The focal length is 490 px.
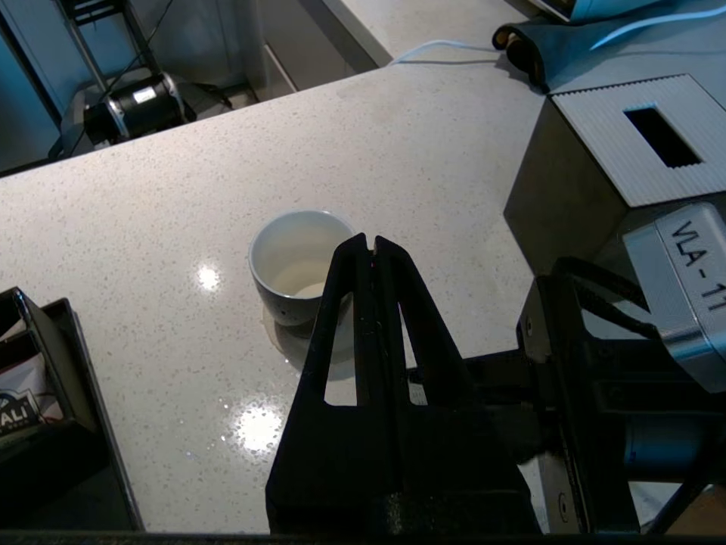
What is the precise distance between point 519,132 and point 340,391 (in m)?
0.401

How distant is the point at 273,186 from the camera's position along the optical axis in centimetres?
56.6

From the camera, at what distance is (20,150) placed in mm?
1663

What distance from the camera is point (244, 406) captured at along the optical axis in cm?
42.0

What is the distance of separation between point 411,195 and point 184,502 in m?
0.380

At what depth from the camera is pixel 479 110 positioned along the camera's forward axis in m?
0.644

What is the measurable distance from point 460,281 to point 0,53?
1643mm

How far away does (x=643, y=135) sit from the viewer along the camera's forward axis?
1.397 feet

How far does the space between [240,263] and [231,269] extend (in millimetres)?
11

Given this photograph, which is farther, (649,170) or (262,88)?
(262,88)

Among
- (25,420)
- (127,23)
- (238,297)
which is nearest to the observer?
(25,420)

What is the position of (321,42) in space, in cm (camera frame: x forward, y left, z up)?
(102.2, 8.8, 47.9)

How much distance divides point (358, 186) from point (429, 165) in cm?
9.1

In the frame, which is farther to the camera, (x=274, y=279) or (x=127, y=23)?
(x=127, y=23)

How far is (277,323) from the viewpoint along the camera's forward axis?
0.466 meters

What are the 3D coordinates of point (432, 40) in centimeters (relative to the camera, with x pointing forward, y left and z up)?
(72.4, -10.0, 33.7)

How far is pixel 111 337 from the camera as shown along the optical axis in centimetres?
45.1

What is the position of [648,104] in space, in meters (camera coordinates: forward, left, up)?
(0.423, -0.236, 0.139)

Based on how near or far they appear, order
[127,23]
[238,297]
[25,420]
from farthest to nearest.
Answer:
[127,23], [238,297], [25,420]

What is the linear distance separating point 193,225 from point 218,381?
0.620 ft

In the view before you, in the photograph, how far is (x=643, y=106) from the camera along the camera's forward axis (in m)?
0.423

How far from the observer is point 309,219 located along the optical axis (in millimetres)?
424

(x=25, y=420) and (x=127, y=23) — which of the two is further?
(x=127, y=23)
